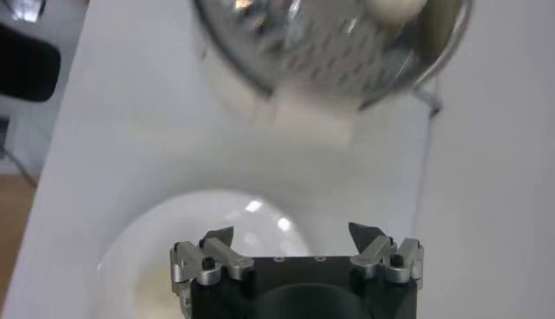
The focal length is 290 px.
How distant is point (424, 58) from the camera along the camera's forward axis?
0.33 m

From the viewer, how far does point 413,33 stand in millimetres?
350

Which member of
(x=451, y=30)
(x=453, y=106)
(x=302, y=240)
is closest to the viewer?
(x=451, y=30)

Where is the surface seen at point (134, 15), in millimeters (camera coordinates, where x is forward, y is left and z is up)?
(406, 208, 210)

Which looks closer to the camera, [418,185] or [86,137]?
[86,137]

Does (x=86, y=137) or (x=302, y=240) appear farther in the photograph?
(x=302, y=240)

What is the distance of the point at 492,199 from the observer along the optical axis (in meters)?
0.41

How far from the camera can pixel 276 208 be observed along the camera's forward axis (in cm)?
45.1

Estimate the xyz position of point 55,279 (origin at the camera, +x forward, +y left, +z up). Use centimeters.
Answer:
(36.4, 28.7, -14.9)

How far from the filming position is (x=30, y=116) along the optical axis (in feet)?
2.68

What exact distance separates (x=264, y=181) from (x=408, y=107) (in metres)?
0.31

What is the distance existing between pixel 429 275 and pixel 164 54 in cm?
54.6

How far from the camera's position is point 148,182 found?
15.78 inches

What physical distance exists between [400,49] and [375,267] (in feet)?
0.96

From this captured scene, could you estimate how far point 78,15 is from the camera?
2.807ft

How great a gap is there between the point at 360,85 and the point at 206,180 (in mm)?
250

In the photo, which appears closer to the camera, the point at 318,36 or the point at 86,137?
the point at 318,36

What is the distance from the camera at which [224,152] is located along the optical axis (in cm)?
43.3

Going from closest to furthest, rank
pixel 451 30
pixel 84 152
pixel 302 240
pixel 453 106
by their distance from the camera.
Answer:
pixel 451 30, pixel 84 152, pixel 302 240, pixel 453 106

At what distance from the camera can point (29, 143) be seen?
0.82m

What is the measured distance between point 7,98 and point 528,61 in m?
1.19

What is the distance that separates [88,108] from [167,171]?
131 mm

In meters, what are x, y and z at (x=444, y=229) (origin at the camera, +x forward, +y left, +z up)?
(0.472, -0.270, -0.110)
